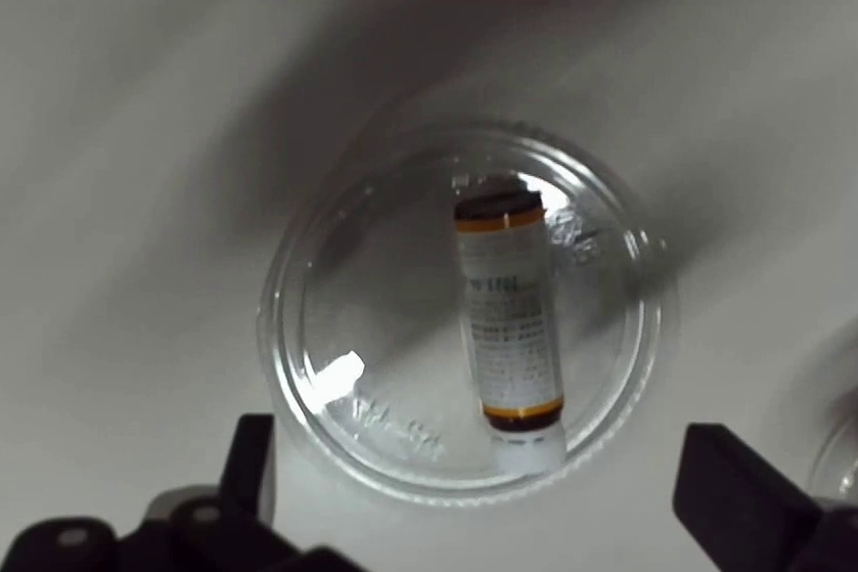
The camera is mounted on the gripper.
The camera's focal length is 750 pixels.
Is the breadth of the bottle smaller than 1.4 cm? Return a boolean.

false

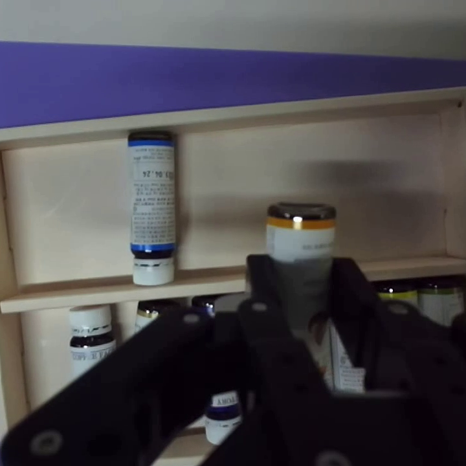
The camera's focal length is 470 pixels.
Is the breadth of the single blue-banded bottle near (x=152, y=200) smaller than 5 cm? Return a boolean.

true

